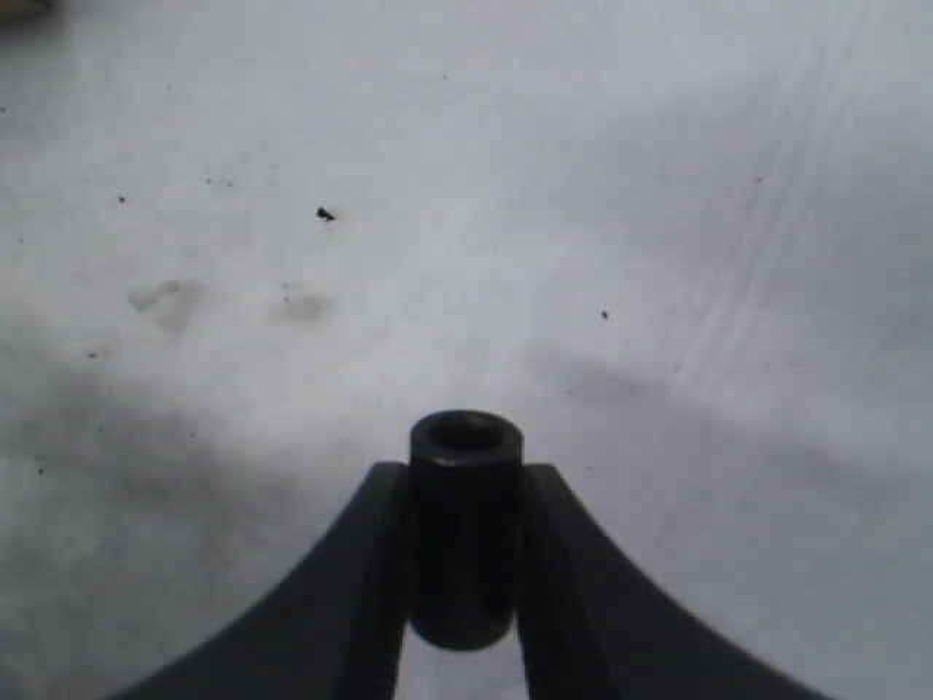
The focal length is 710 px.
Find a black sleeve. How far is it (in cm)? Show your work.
Position in the image: (462, 549)
Endpoints: (466, 410), (466, 649)
Apparent size = 649 − 410 = 239 px
Real size ≈ 3.6 cm
Distance = focal length × real size ÷ apparent size = 710 × 3.6 ÷ 239 = 10.7 cm
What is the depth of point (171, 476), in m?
0.180
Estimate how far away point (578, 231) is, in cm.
16.5
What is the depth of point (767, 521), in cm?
16.6
